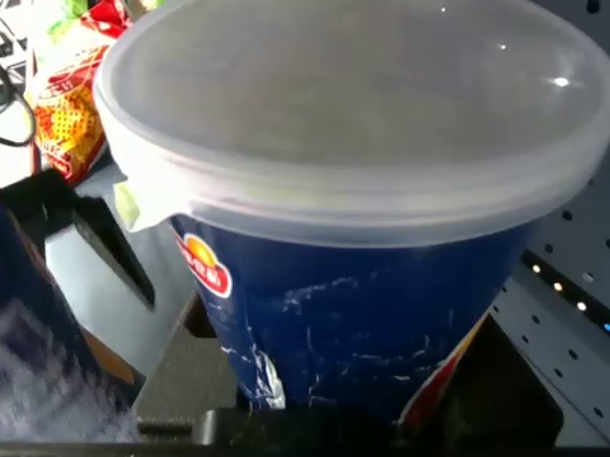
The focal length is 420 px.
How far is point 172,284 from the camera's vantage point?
329 millimetres

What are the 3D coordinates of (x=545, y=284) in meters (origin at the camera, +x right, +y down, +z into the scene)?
(0.137, 0.032, 0.244)

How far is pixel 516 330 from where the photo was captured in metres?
0.272

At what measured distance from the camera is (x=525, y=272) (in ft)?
0.833

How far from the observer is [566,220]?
0.218 metres

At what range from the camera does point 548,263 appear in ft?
0.783

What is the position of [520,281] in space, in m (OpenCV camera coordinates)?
(0.131, 0.032, 0.260)

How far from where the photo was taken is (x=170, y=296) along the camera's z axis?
12.79 inches

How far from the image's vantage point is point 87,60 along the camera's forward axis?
16.40 inches

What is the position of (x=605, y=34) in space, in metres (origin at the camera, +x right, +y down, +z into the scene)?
(0.116, -0.075, 0.165)

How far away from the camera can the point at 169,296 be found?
1.067 feet

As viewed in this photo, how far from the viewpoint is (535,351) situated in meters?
0.263
